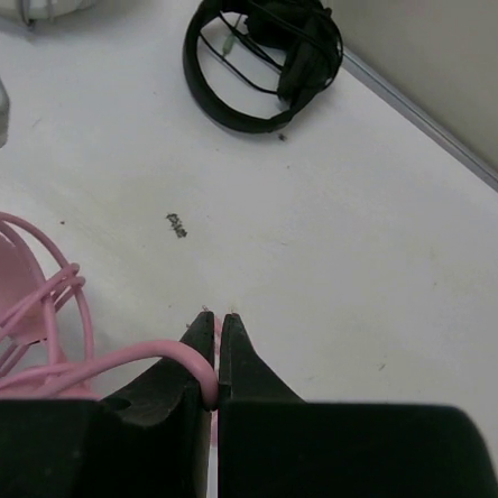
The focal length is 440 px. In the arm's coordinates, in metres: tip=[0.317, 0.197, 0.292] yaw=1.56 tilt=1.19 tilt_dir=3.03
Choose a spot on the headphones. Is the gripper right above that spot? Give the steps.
Headphones: pixel (295, 27)
Where the gripper would land: (163, 375)
Offset right in the picture ≈ 0.113 m
Offset up in the picture ≈ 0.353 m
Picture right, in the arm's axes = (cos(yaw), sin(yaw)) = (cos(1.56), sin(1.56)) = (0.011, 1.000)
Picture up, in the arm's axes = (-sin(yaw), cos(yaw)) = (-1.000, 0.011)
Move = offset right · picture right + offset up · picture up = 0.113 · (0.011, 1.000) + 0.353 · (-1.000, 0.011) = (-0.352, 0.117) m
Target = tip + move = (0.317, 0.197) + (-0.352, 0.117) = (-0.035, 0.314) m
Distance to move = √((-0.352)² + 0.117²) = 0.371 m
Lined up (within 0.02 m)? 0.371 ≥ 0.02, so no
